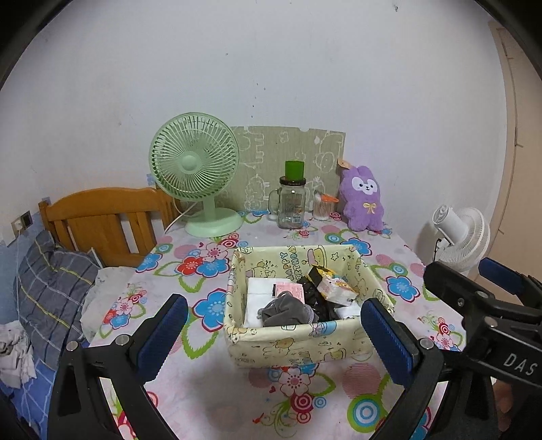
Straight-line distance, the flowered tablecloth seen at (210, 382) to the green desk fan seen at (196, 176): 40 cm.
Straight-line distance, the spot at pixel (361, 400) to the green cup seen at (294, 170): 52 cm.
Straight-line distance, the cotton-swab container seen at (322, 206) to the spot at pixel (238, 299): 45 cm.
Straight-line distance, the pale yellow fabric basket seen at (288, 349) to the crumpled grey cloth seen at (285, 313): 4 cm.
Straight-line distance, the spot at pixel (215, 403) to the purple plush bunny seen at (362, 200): 61 cm.
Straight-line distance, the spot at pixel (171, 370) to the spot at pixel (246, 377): 11 cm.
